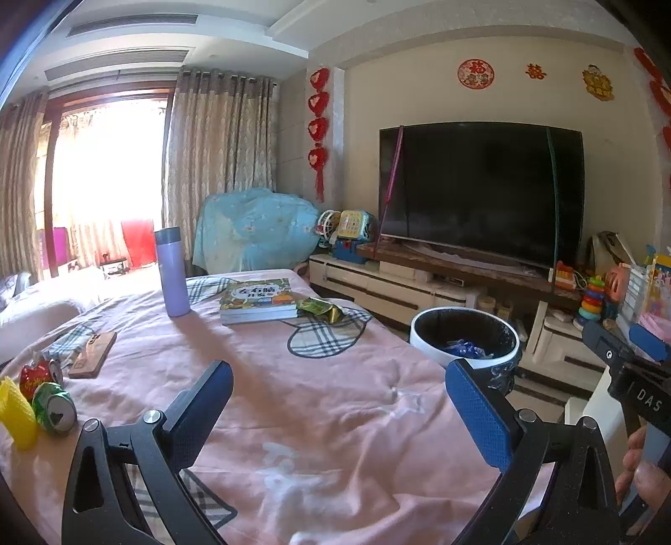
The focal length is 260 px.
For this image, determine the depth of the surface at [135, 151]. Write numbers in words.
two hundred eight centimetres
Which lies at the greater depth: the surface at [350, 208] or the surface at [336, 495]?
the surface at [350, 208]
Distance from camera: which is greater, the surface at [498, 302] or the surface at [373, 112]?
the surface at [373, 112]
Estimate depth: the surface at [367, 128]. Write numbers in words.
one hundred sixty-six centimetres
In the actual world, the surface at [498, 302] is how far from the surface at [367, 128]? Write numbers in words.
one hundred forty-eight centimetres
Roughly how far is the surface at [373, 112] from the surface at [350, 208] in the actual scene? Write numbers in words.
seventy-nine centimetres
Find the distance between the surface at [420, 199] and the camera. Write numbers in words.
one hundred forty centimetres
